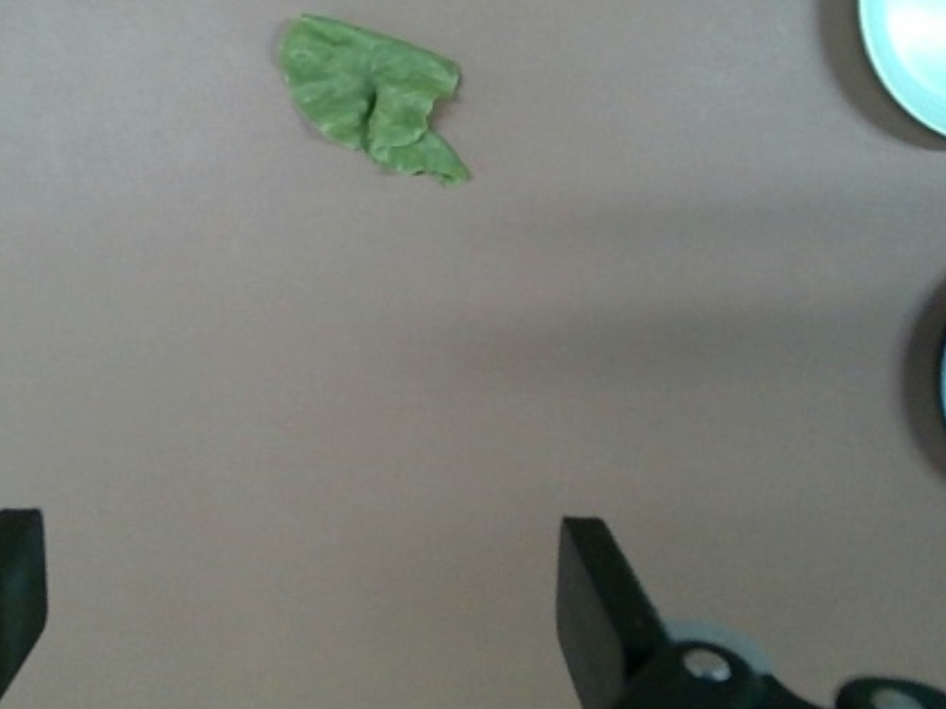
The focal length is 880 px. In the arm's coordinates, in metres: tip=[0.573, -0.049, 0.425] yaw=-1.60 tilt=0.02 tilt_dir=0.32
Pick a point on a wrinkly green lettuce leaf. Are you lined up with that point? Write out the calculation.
Wrinkly green lettuce leaf: at (368, 86)
Going straight down, the gripper lands at: (348, 276)
Offset right in the picture ~ 0.015 m
Offset up in the picture ~ 0.126 m
Picture right, in the arm's axes = (cos(yaw), sin(yaw)) = (cos(-1.60), sin(-1.60)) = (-0.029, -1.000)
Picture up, in the arm's axes = (-sin(yaw), cos(yaw)) = (1.000, -0.029)
Move = offset right * picture right + offset up * picture up = 0.015 * (-0.029, -1.000) + 0.126 * (1.000, -0.029) = (0.126, -0.019) m
Goal = tip + move = (0.573, -0.049) + (0.126, -0.019) = (0.699, -0.068) m
Distance to move = sqrt(0.126**2 + (-0.019)**2) = 0.127 m
Lined up (within 0.02 m)? 0.127 >= 0.02, so no
